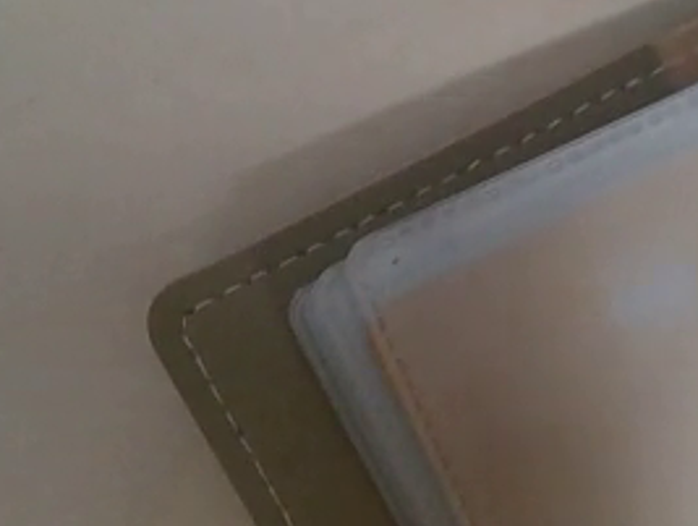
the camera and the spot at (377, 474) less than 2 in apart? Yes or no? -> No.
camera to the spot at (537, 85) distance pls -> ~4.2 in.
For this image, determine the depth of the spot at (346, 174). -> ~4.2 in.
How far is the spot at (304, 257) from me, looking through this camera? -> ~4.2 in.
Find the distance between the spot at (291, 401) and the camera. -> ~4.3 in.
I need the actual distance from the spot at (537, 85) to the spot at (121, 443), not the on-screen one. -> ~2.2 in.
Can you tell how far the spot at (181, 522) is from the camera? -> ~4.3 in.
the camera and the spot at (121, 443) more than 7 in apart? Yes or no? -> No.
